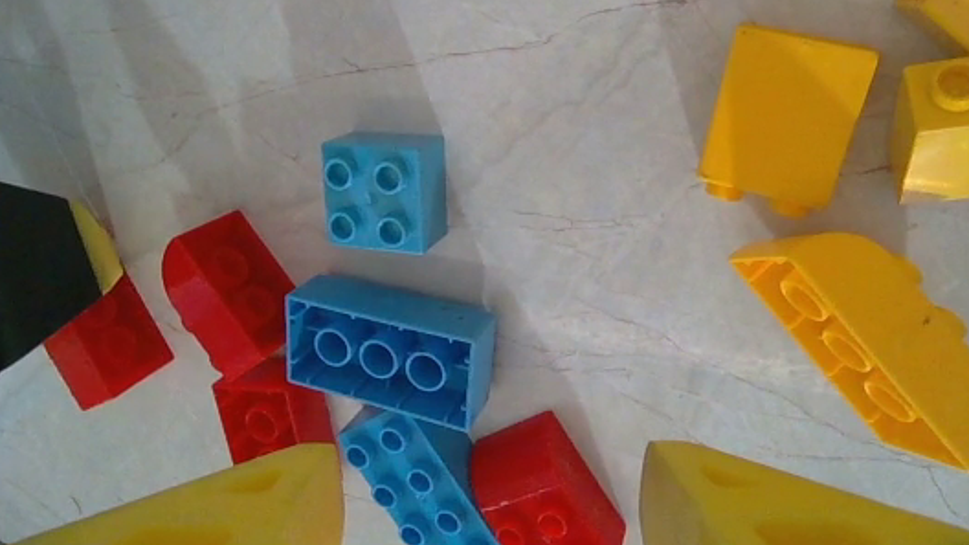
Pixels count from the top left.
Which way should the gripper move sideways to back away from the yellow lego near 850,301, right or left, from the camera's view? Answer: left
With a horizontal ruler's zero at the left edge of the photo, which has the smaller reading, the red lego near 545,507 or the blue lego near 382,177? Answer: the blue lego
Which way, left or right in the camera view, would the yellow lego near 850,301 need to slide to close the horizontal gap with the blue lego near 382,177? Answer: left
